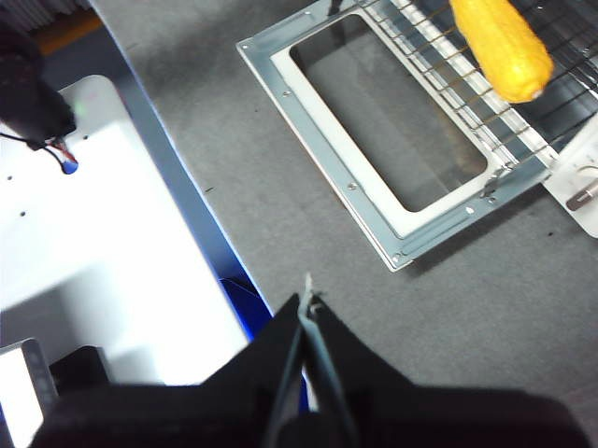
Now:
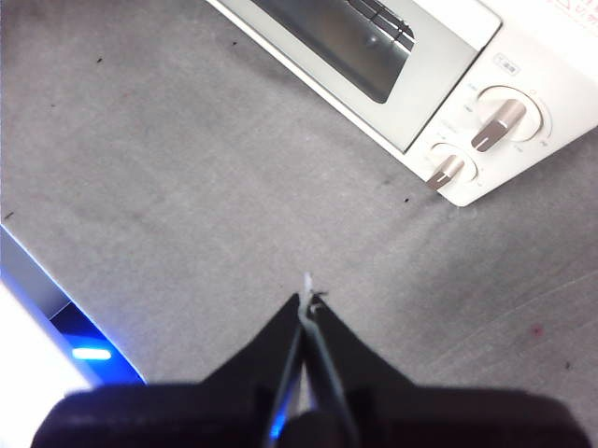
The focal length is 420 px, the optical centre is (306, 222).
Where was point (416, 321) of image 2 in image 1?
[545, 352]
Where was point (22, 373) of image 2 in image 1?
[195, 312]
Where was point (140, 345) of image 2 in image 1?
hidden
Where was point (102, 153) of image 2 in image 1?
[285, 153]
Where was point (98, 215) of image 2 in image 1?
[274, 200]
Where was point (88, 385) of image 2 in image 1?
[242, 334]
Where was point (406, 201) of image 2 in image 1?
[550, 234]
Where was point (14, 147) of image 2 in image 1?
[222, 139]
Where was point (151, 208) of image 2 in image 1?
[316, 202]
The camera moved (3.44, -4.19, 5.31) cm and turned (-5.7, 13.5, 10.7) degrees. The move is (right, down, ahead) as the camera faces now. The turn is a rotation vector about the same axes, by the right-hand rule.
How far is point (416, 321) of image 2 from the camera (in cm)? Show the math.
In image 1: (545, 352)
Lens distortion: small
With the camera's turn undone = (545, 352) rotated by (5.7, -13.5, -10.7) degrees = (438, 265)
Shift in y = 265 - 321 = -56 px
Pixels from centre = 265 - 222 = 43 px
Depth = (focal length · move down - pixels from centre · move ahead) / shift = (420 · (-4.19) - 43 · 5.31) / (-56) = (-1759.8 - 228.33) / (-56) = -1988.13 / (-56) = 35.5 cm
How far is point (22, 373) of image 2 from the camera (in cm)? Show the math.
In image 1: (195, 312)
Lens distortion: small
With the camera's turn undone = (195, 312) rotated by (5.7, -13.5, -10.7) degrees = (101, 305)
Shift in x = 101 - 22 = 79 px
Pixels from centre = 101 - 306 = -205 px
Depth = (focal length · move right - pixels from centre · move ahead) / shift = (420 · 3.44 - (-205) · 5.31) / 79 = (1444.8 - (-1088.55)) / 79 = 2533.35 / 79 = 32.1 cm
